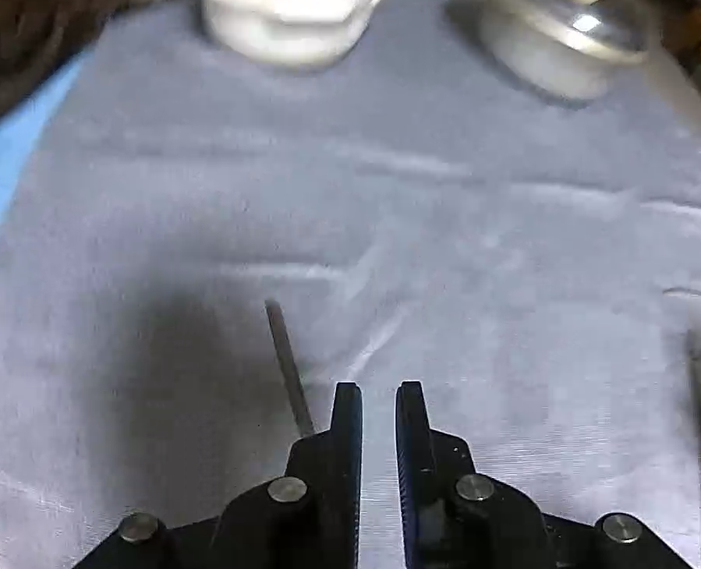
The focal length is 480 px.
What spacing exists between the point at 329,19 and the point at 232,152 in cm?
13.0

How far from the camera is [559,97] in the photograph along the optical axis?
459 mm

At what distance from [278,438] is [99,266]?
15.1 cm

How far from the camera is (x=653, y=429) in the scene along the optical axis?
0.931 ft

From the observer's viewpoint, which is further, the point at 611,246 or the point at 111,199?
the point at 611,246

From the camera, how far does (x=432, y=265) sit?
0.319 meters

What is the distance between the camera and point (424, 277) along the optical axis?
31.2 cm

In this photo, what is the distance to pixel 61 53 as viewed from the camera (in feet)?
1.223

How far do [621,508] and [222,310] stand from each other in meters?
0.281

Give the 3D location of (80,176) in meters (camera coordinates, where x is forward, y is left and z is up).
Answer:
(0.298, 0.194, 0.076)

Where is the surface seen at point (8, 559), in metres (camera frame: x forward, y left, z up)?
(0.170, 0.179, -0.143)

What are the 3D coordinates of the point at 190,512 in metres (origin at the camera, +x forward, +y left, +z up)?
(0.212, 0.081, -0.114)

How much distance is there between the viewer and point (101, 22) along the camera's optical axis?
0.414m

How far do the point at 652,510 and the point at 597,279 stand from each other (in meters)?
0.184

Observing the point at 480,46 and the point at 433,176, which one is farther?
the point at 480,46

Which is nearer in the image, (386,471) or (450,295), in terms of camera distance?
(386,471)

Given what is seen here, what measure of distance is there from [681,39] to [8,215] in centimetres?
354.3

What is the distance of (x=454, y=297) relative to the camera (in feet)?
1.013

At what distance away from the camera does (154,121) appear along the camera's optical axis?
0.338 meters

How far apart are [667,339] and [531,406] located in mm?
157

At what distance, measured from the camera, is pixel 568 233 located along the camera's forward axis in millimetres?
364

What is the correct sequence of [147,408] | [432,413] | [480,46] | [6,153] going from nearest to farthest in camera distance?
[147,408], [432,413], [6,153], [480,46]

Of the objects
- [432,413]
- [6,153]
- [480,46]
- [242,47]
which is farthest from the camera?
[480,46]
